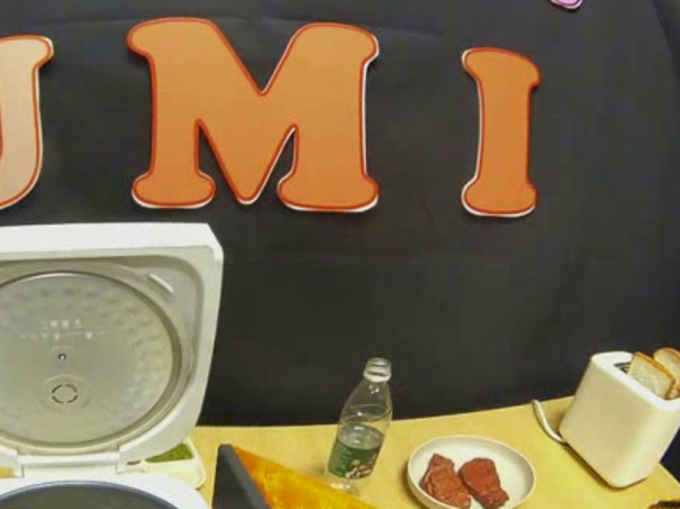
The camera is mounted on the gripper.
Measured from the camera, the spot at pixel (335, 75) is 26.5 inches away.
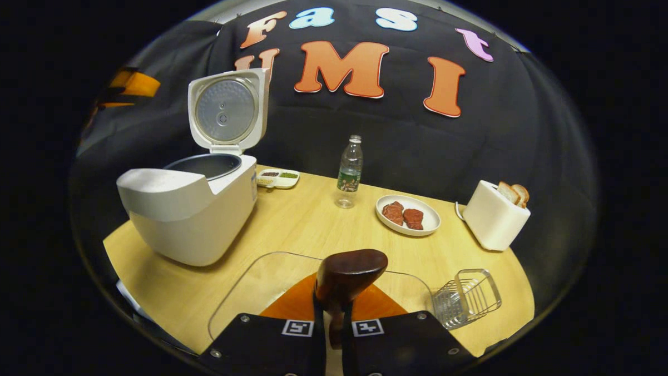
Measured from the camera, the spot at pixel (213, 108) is 12.7 inches away.
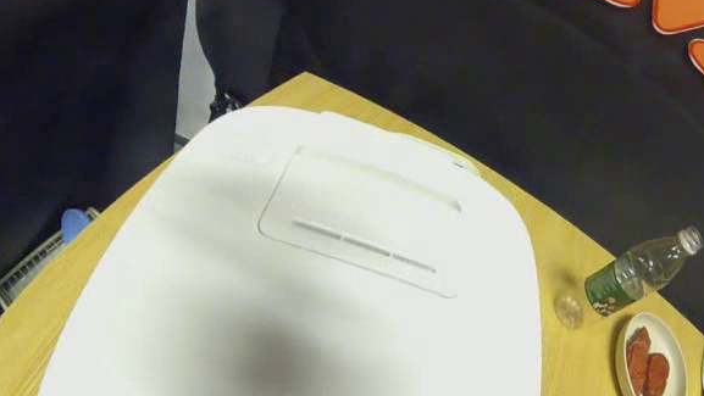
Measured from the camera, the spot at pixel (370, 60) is 25.9 inches away.
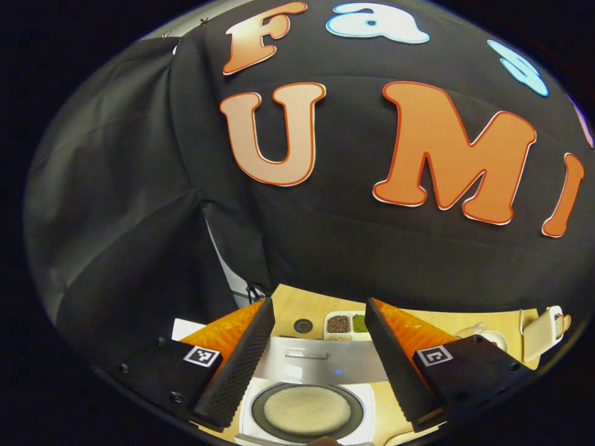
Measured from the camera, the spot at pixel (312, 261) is 25.7 inches away.
